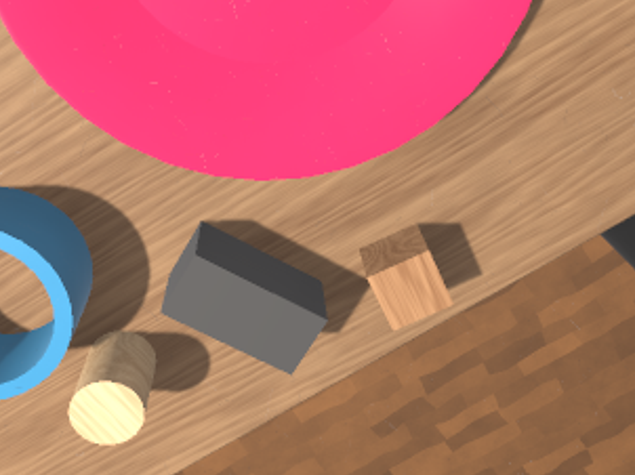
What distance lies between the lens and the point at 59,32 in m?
0.358

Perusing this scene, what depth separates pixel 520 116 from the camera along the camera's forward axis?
40.5 centimetres

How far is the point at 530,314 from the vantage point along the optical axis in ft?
4.453

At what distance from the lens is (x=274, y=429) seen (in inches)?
55.78

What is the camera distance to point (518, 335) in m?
1.372

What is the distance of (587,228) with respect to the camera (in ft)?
1.422

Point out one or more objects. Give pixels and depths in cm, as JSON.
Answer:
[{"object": "block", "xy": [244, 299], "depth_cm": 39.1}, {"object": "cylinder", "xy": [114, 387], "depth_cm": 39.9}]

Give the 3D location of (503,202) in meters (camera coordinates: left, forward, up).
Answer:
(-0.099, 0.424, 0.019)

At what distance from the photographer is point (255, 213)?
1.368 feet

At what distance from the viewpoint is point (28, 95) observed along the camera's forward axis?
0.384m
